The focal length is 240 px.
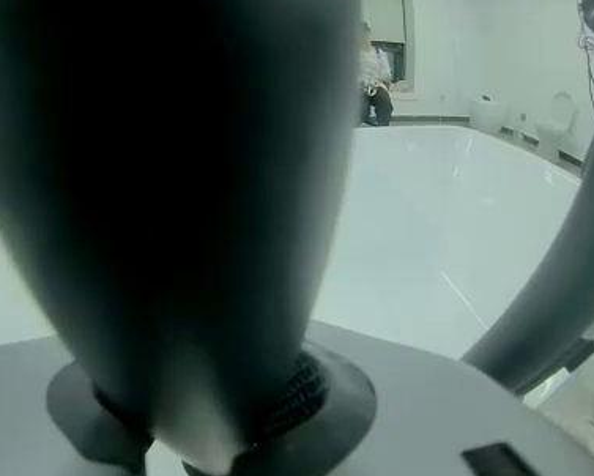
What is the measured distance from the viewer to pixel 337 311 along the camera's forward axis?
81.9 cm

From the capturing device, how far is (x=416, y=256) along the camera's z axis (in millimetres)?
854

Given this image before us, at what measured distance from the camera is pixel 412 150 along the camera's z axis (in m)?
0.74

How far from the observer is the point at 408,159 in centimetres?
75.1

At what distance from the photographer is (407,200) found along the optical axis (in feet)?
2.64

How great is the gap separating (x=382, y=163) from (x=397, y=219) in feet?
0.66

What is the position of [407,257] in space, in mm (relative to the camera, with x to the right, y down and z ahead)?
(383, 75, 852)

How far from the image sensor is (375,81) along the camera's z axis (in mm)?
2135

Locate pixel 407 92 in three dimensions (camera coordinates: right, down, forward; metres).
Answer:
(1.664, -1.912, 2.985)

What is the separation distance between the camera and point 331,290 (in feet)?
2.62

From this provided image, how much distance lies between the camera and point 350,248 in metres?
0.82

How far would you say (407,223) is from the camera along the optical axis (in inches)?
32.70

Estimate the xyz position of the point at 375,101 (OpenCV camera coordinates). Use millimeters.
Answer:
(833, -1263, 2130)

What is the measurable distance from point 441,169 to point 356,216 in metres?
0.34
